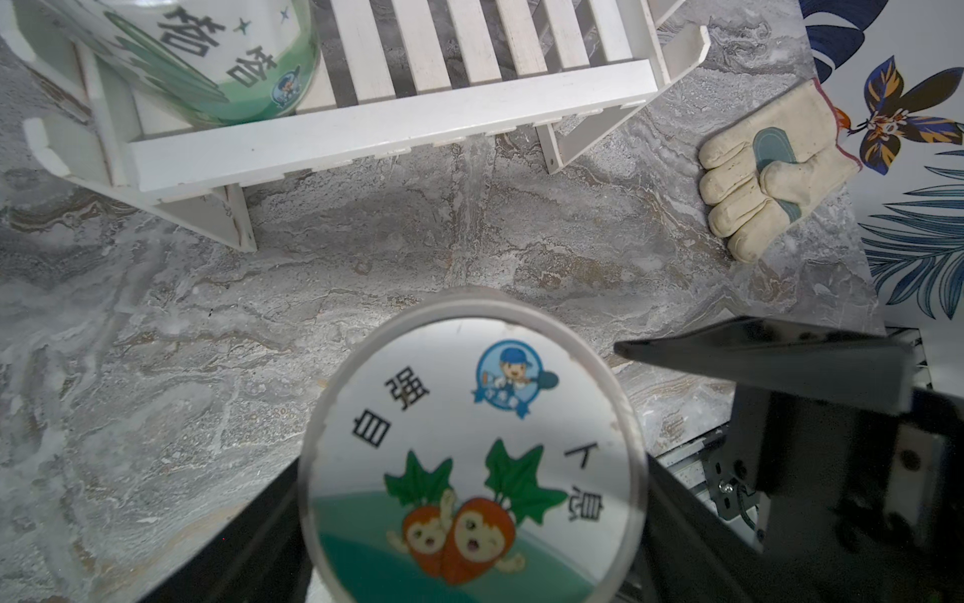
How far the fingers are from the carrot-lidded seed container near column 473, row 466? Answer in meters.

0.020 metres.

